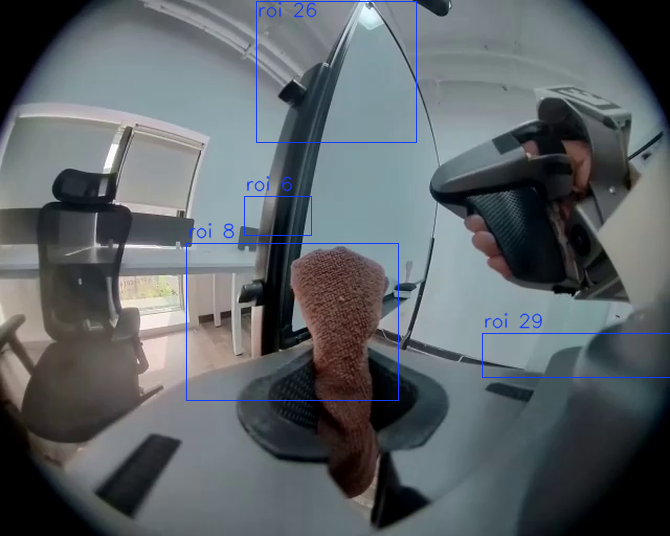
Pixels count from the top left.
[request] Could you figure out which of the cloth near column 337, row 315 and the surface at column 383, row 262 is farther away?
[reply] the surface at column 383, row 262
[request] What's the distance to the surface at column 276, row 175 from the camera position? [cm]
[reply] 13.1 cm
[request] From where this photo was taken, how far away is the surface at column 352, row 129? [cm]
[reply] 18.2 cm
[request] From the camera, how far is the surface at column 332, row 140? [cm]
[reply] 16.2 cm
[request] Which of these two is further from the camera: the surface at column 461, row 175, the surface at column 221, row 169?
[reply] the surface at column 221, row 169
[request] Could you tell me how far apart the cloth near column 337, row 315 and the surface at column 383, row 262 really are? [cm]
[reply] 30.7 cm
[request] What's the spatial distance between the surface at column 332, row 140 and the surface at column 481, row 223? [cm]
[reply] 18.0 cm
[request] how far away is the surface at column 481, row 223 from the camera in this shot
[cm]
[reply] 9.4 cm
